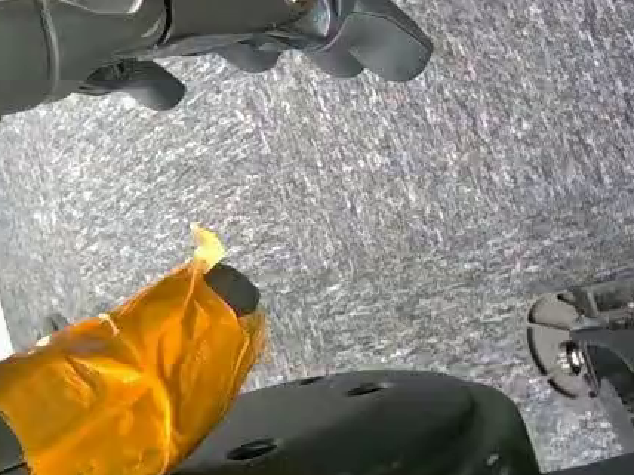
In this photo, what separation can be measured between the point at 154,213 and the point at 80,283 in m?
0.20

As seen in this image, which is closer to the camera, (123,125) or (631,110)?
(631,110)

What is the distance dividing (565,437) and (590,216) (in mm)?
163

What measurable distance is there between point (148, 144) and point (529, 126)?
43.1cm

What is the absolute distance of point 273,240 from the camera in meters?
0.62

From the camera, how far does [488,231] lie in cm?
49.4

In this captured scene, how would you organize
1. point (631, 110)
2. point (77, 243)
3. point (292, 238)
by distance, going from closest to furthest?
point (631, 110) → point (292, 238) → point (77, 243)

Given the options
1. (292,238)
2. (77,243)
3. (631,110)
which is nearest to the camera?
(631,110)

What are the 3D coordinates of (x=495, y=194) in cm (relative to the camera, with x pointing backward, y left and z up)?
(-48.6, -13.2, 3.2)

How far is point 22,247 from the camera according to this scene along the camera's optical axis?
3.047 ft

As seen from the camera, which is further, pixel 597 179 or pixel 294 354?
pixel 294 354

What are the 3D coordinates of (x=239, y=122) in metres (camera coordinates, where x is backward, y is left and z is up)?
(-0.632, 0.080, 0.116)

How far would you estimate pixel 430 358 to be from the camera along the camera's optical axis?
1.761 feet

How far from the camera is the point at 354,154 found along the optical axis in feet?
1.83

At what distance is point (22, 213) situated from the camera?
916 mm

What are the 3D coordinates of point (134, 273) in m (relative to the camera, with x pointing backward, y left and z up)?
(-0.767, 0.227, -0.044)

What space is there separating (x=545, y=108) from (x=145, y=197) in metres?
0.46

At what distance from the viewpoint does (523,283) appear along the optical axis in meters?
0.48

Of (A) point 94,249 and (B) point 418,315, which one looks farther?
(A) point 94,249

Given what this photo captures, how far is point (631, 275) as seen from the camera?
0.43m

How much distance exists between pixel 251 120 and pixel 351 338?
232mm

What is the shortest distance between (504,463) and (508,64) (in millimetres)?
433

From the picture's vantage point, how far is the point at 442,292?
523 mm
